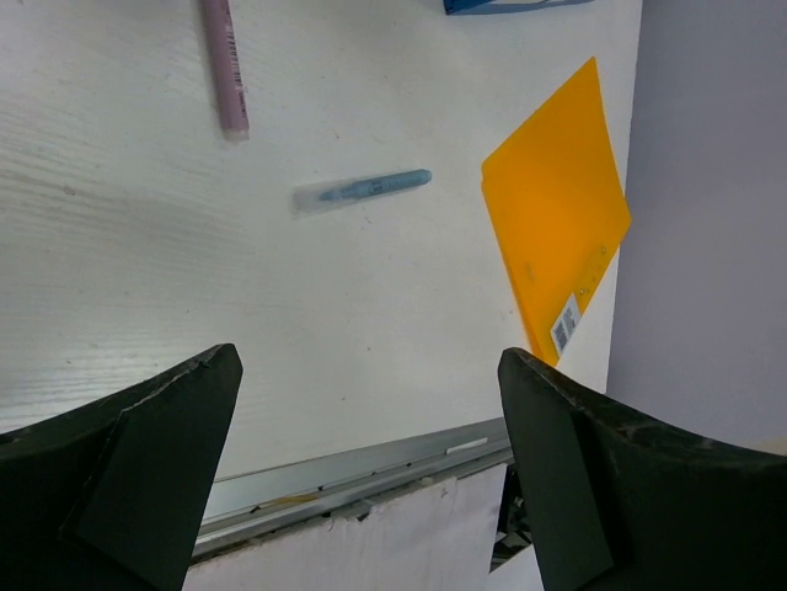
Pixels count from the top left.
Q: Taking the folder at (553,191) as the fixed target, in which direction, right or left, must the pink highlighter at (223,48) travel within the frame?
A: Right
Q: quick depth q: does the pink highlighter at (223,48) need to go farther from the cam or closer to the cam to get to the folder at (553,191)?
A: Farther
